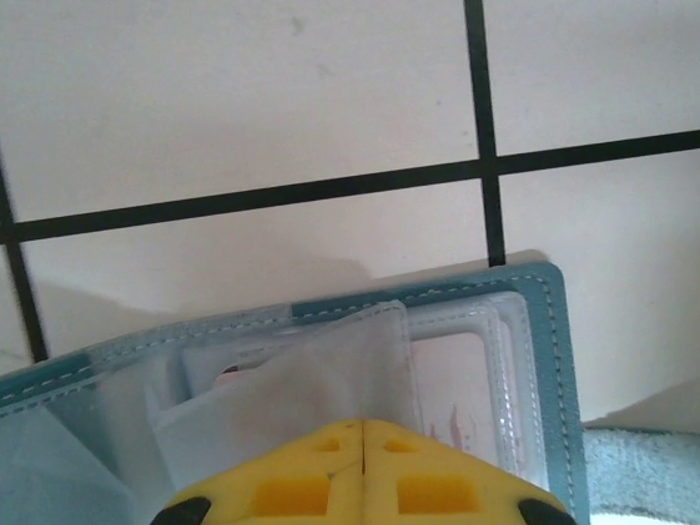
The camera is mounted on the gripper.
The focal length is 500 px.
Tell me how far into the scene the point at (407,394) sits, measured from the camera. 10.4 centimeters
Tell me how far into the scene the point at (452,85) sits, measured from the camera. 10.0 centimeters
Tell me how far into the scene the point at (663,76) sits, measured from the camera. 10.2 centimeters
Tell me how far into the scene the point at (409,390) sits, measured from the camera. 10.4 centimeters
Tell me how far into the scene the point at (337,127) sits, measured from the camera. 10.1 centimeters
